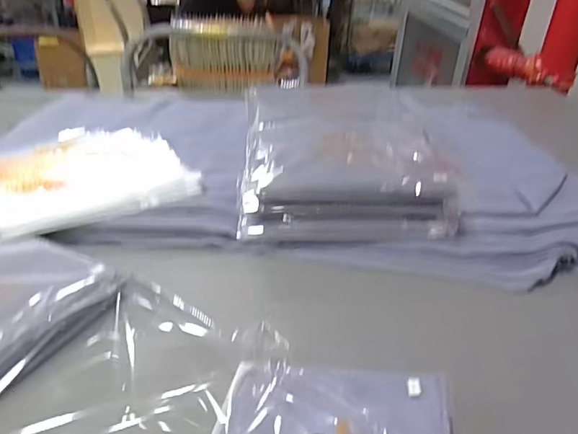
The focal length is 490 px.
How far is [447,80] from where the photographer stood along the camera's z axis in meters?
1.943

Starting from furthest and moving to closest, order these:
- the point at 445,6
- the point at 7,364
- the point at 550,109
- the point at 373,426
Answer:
the point at 445,6
the point at 550,109
the point at 7,364
the point at 373,426

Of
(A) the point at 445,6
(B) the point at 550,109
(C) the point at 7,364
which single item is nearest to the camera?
(C) the point at 7,364

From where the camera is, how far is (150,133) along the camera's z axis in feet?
3.182

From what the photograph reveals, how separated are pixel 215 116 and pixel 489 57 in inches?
44.37

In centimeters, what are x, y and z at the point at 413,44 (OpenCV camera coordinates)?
(55.5, -77.1, 220.3)

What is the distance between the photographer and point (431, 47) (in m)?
2.035

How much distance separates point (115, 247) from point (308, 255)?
276 millimetres

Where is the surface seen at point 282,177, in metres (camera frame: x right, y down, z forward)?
(-0.010, -0.057, 0.720)

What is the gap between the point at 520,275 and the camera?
2.261ft

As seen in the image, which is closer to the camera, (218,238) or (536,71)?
(218,238)

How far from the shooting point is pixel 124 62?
1.280 meters

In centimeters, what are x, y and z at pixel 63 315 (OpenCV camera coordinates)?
(-25.6, 11.2, 56.0)

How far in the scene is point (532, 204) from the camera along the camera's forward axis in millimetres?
810

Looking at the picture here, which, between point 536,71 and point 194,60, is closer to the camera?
point 194,60

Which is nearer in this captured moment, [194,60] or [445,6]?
[194,60]

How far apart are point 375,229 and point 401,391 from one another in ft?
0.966

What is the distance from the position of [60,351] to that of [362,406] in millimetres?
336

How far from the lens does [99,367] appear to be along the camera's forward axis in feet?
1.772

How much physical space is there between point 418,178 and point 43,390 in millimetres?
528

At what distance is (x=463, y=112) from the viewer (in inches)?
49.50

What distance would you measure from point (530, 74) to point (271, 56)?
0.904 metres

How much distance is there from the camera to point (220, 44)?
4.274ft
